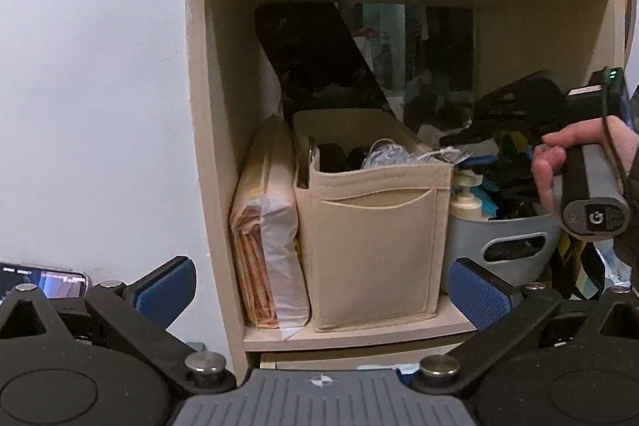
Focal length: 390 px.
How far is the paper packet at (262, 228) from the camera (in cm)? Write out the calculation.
True size ≈ 6.2 cm
Endpoints: (230, 231), (298, 225)
Size in pixels = √((298 − 230)² + (231 − 225)²) = 68 px
Distance = focal length × true size ÷ size in pixels = 390 × 6.2 ÷ 68 = 35.6 cm
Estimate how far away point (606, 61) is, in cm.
31.9
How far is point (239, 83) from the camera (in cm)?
46.3
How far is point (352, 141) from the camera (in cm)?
60.8
